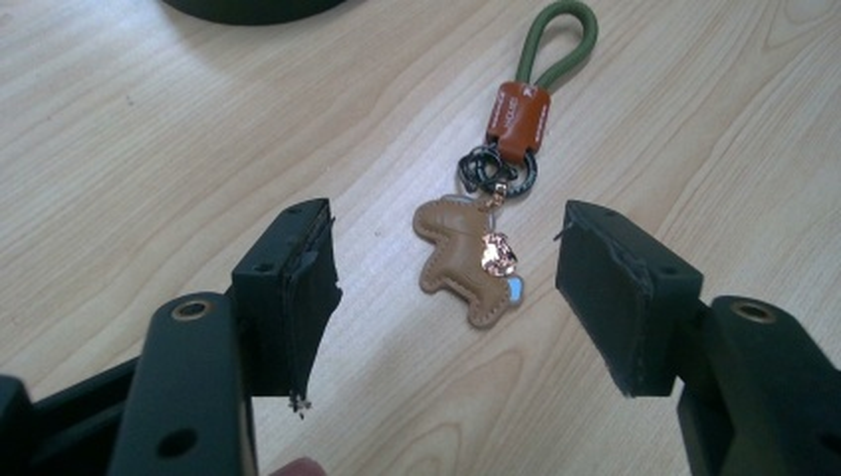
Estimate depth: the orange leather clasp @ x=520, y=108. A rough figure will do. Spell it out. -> twenty centimetres
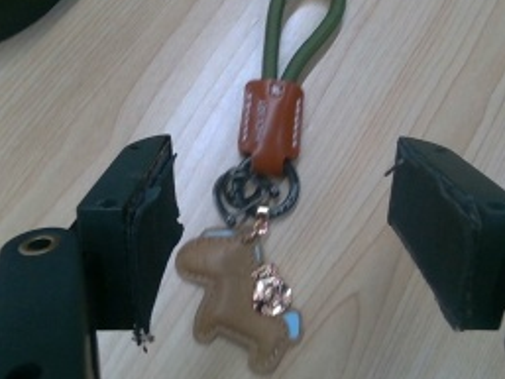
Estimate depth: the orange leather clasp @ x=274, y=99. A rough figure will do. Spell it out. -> eighteen centimetres
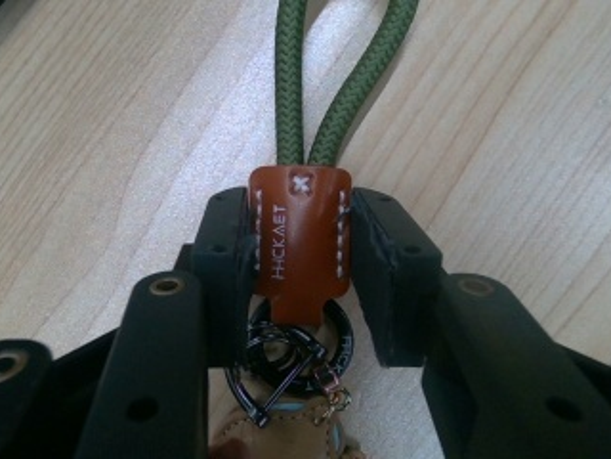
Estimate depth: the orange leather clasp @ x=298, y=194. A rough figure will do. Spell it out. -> nine centimetres
